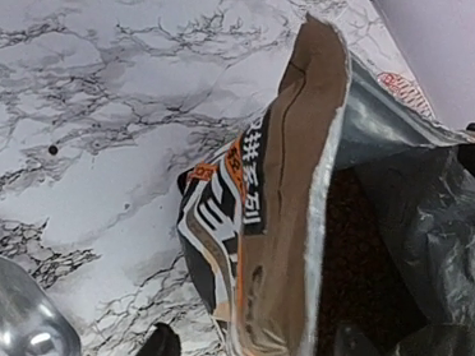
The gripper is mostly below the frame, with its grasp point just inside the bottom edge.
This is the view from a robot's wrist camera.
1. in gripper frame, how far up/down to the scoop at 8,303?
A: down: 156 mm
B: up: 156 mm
A
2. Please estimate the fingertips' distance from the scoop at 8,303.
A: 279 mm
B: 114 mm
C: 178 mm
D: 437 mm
A
